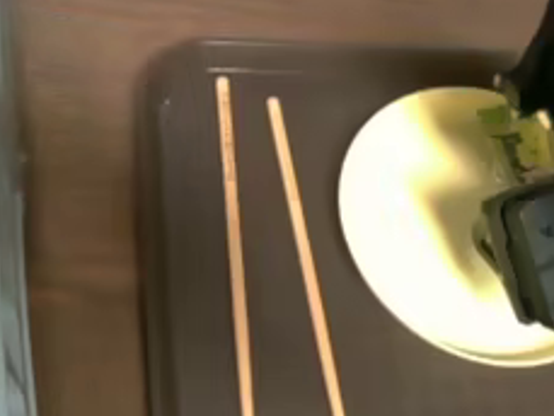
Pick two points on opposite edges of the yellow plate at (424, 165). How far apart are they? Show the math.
Real size: about 17.8 cm
Edge pixels: (388, 105), (528, 367)
Apparent size = sqrt((528 - 388)^2 + (367 - 105)^2) = 297 px
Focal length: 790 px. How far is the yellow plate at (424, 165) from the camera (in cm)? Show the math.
Depth = focal length * real size / apparent size = 790 * 17.8 / 297 = 47.3 cm
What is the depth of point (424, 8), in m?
0.55
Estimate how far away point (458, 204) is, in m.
0.48
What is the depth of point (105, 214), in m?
0.44
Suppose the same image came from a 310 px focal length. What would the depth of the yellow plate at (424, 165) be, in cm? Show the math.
Depth = focal length * real size / apparent size = 310 * 17.8 / 297 = 18.6 cm
